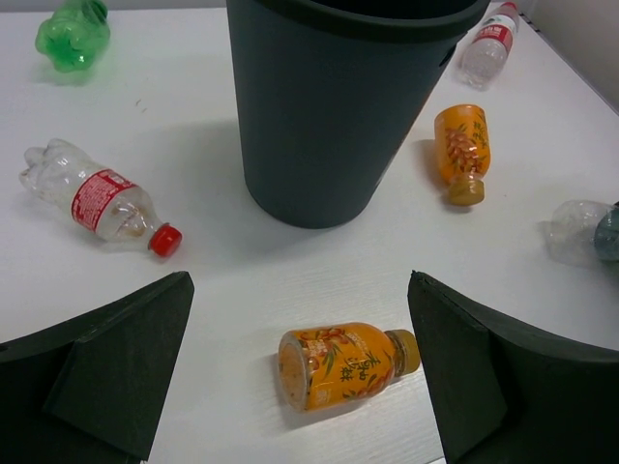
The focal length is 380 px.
Prompt: Let's figure out how wide the red cap at (166, 239) is. I need it in millimetres.
Response: 23 millimeters

Prompt: Estimate the distance between the camera and the orange bottle at (336, 364). I need it in millimetres.
Response: 286 millimeters

Prompt: What is the depth value of the red cap at (166, 239)? I need it in millimetres.
Response: 360 millimeters

